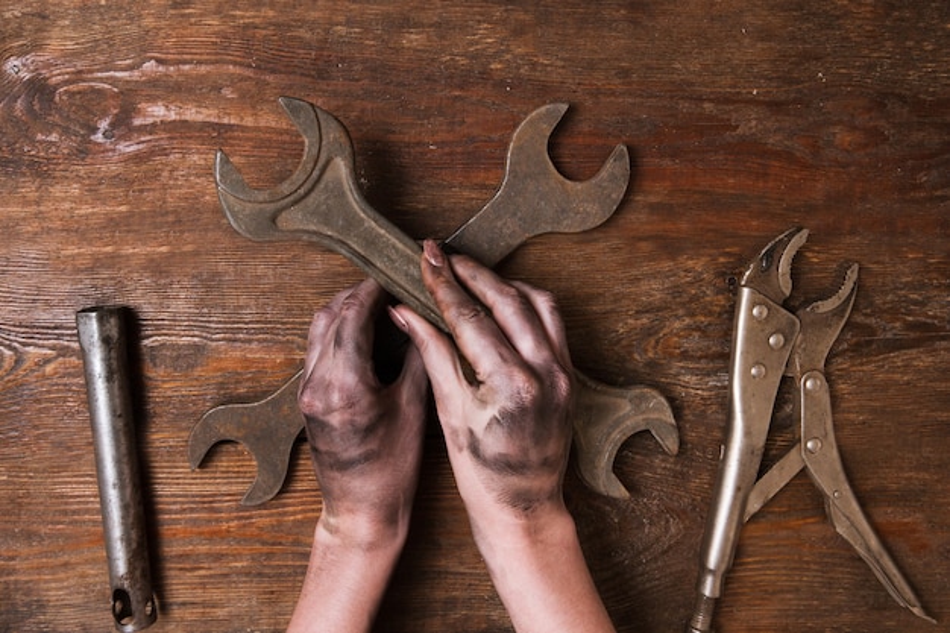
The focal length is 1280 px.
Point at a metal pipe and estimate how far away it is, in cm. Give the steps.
Position in the image: (116, 465)
Edges: (97, 307), (137, 629)
Apparent span = sqrt((137 - 97)^2 + (629 - 307)^2) = 324 px
True span: about 21.2 cm
Distance = focal length * true span / apparent span = 1280 * 21.2 / 324 = 83.8 cm
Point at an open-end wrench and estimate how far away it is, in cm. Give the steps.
Position in the image: (398, 272)
Edges: (234, 226), (666, 404)
Apparent span = sqrt((666 - 234)^2 + (404 - 226)^2) = 467 px
True span: about 30.6 cm
Distance = focal length * true span / apparent span = 1280 * 30.6 / 467 = 83.9 cm
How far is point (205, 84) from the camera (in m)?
0.842
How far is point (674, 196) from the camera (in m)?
0.867
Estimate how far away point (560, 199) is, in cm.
84.3
